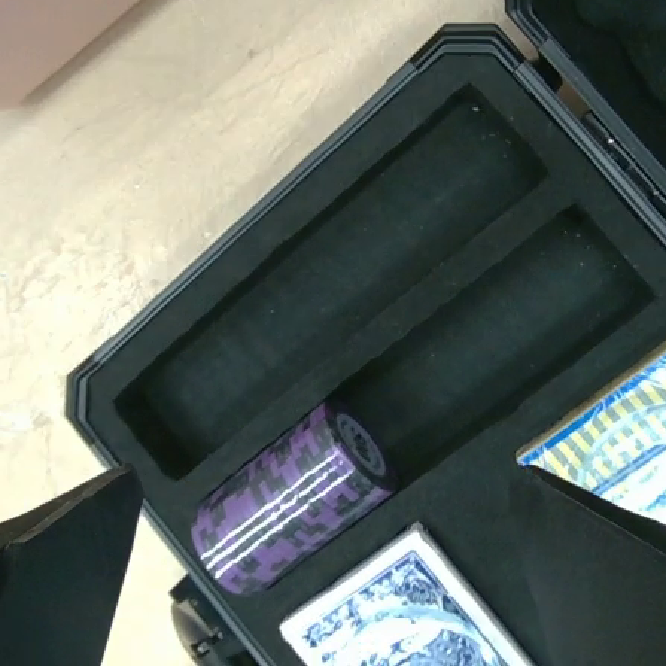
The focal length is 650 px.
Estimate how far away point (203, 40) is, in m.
0.276
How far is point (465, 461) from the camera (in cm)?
21.8
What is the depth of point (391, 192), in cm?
23.7
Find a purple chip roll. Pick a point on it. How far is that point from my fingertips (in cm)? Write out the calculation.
Where the fingertips would meet: at (323, 476), depth: about 14.6 cm
Purple chip roll: at (310, 486), depth: about 21.2 cm
Ahead = object depth - fingertip depth = 21.2 - 14.6 = 6.6 cm
Right of the fingertips: about -0.5 cm
Down from the fingertips: about 2.0 cm
Straight-line distance = sqrt(ahead^2 + right^2 + down^2) = sqrt(6.6^2 + (-0.5)^2 + 2.0^2) = 6.9 cm
